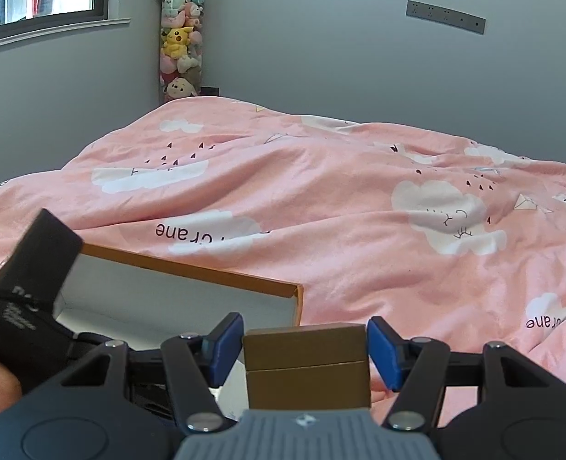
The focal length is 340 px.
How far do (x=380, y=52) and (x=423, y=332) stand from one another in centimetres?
168.7

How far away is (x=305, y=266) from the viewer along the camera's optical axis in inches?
15.81

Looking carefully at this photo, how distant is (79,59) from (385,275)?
5.661ft

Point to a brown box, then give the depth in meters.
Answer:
[305, 367], 0.118 meters

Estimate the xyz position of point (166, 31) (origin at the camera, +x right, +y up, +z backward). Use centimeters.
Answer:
(-70.9, 117.1, -170.9)

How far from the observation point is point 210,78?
6.561 feet

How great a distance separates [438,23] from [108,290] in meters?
1.853

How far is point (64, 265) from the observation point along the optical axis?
16.5 centimetres

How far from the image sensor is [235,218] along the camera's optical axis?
0.462m

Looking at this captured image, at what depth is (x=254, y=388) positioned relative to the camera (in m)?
0.117

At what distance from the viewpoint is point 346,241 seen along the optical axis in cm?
41.8

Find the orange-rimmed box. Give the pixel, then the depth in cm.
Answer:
[203,274], 29.1 cm

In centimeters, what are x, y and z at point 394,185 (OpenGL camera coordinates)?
(17.0, 7.0, -50.3)

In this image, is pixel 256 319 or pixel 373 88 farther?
pixel 373 88

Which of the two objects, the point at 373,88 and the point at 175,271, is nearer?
the point at 175,271

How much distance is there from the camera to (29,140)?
1.209 m

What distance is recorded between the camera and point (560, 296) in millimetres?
397

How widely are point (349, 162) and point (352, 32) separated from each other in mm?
1482

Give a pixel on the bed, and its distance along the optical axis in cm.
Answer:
(357, 187), 48.9 cm

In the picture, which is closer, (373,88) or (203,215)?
(203,215)
